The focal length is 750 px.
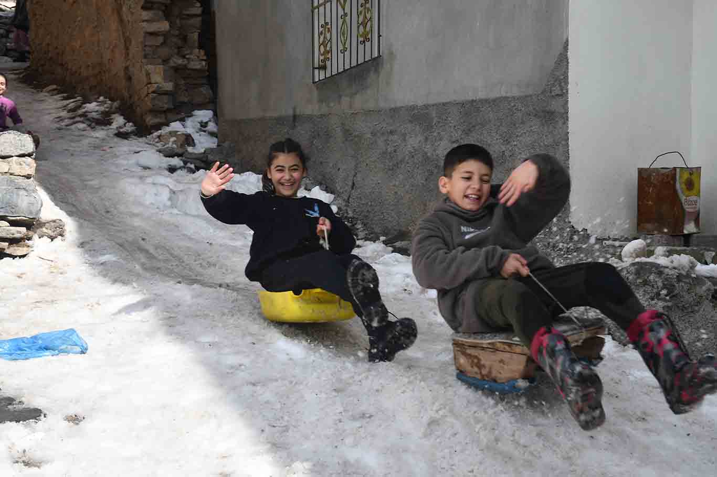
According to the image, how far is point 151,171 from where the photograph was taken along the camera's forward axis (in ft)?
24.0

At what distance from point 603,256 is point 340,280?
1645mm

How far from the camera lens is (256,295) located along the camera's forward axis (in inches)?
166

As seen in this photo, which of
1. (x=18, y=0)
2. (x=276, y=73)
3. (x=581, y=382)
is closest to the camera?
(x=581, y=382)

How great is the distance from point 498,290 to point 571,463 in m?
0.61

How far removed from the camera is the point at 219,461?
2.32 meters

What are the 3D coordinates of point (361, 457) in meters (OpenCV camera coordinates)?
(0.01, 0.70, 2.39)

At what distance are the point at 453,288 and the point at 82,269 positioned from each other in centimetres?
267

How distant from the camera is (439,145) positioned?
5.32m

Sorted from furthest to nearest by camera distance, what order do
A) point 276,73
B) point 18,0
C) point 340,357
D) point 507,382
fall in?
point 18,0
point 276,73
point 340,357
point 507,382

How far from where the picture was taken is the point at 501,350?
2.68 metres

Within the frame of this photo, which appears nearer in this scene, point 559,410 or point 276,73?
point 559,410

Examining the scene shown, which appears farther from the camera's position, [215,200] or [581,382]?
[215,200]

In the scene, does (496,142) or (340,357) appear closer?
(340,357)

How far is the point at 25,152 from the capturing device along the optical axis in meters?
4.94

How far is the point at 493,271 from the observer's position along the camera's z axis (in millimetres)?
2705

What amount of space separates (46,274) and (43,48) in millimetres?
8891

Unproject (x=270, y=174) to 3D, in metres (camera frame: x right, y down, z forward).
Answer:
(-0.45, -0.32, 3.76)

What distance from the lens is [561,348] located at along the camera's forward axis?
2.28 meters

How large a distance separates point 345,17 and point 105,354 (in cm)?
407

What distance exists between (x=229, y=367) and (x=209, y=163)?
5316mm

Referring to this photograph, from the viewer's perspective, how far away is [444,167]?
2973mm

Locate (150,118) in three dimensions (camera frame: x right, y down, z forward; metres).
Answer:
(-2.42, -1.40, 8.70)
